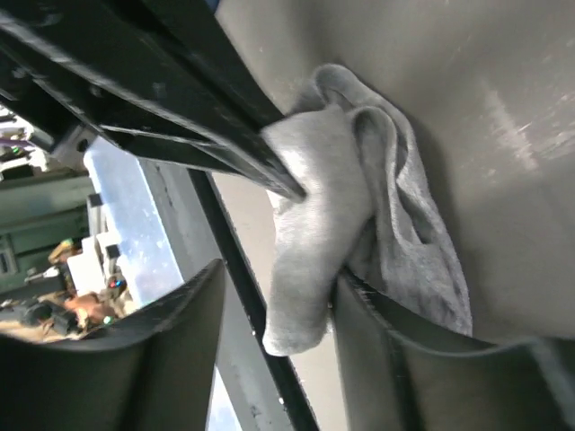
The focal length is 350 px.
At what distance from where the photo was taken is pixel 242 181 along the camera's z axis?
223 mm

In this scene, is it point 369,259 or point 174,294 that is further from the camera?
point 369,259

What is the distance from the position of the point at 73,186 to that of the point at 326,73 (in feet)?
14.846

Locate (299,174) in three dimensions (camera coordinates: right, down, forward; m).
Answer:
(0.004, -0.015, 0.120)

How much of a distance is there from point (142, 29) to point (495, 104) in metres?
0.096

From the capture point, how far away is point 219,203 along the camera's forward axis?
0.295 m

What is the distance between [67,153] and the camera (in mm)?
136

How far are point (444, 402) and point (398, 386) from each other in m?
0.011

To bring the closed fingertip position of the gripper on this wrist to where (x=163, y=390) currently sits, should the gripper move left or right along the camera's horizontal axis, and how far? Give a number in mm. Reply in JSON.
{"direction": "left", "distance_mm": 20}

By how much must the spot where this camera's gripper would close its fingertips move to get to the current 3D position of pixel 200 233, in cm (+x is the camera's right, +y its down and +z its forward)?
(-7.1, -0.8, 15.6)

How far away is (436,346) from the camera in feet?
0.214

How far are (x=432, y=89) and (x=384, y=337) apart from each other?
75 millimetres

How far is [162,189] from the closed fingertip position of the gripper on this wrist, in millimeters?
244

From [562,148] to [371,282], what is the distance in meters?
0.070

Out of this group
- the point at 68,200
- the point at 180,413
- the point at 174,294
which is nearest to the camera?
the point at 180,413

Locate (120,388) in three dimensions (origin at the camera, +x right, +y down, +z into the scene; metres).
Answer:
(-0.025, 0.025, 0.052)

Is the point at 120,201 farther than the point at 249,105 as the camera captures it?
Yes

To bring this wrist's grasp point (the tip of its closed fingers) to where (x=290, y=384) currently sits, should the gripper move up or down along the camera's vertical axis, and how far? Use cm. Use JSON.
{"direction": "down", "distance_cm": 10.2}

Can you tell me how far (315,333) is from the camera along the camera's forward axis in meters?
0.135

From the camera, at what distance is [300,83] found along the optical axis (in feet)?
0.501

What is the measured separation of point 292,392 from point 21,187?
428.4 centimetres

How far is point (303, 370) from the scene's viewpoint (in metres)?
0.222

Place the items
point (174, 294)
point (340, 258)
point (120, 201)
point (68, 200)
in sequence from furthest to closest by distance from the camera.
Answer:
point (68, 200) > point (120, 201) > point (340, 258) > point (174, 294)

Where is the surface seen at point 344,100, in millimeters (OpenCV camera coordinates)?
(22, -45, 133)

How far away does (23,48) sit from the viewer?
90 mm

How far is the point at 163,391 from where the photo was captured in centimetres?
6.8
